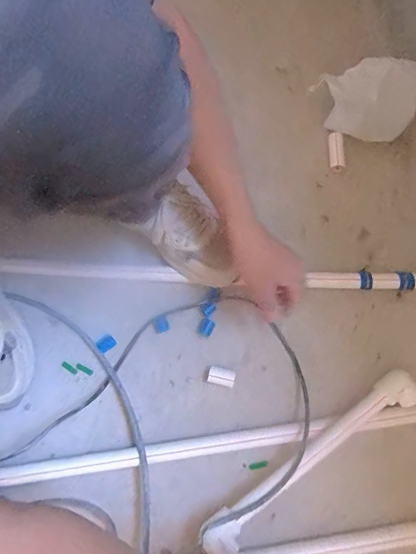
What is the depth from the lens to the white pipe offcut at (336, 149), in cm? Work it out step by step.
Edges: (334, 132), (337, 170)
Actual span across the view: about 6.7 cm
Apparent span = sqrt((337 - 334)^2 + (170 - 132)^2) = 38 px
Focal length: about 400 px
Distance from the camera = focal length * actual span / apparent span = 400 * 6.7 / 38 = 70.5 cm
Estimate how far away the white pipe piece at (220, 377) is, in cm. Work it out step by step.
Edges: (207, 373), (234, 379)
Actual span across the view: about 4.2 cm
Apparent span = sqrt((234 - 207)^2 + (379 - 373)^2) = 28 px
Distance from the camera = focal length * actual span / apparent span = 400 * 4.2 / 28 = 60.0 cm
